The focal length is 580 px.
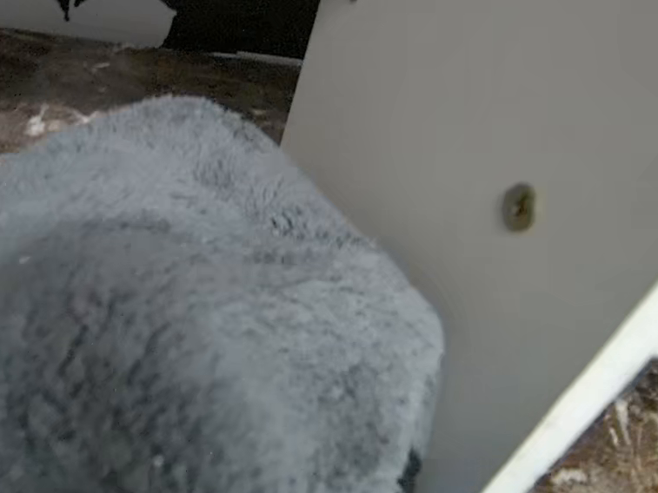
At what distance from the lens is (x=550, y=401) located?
0.291ft

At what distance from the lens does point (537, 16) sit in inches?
3.83

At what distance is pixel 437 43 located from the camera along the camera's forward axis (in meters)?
0.124

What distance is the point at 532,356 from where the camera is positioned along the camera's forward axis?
3.63 inches

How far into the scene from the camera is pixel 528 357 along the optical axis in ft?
0.306

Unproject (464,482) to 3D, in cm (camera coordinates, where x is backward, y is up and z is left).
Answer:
(-10.3, -3.8, -2.3)

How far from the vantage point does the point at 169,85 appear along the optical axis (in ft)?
1.116

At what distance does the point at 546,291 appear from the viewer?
91mm

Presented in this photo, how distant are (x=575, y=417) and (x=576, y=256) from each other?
0.024 metres

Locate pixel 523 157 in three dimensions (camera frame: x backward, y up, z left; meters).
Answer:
(-0.098, 0.014, -0.032)

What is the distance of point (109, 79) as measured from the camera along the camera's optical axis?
0.325 meters

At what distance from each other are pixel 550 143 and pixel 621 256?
0.070 feet

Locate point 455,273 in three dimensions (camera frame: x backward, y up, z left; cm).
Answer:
(-11.2, -0.5, -2.4)

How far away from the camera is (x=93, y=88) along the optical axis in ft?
1.034
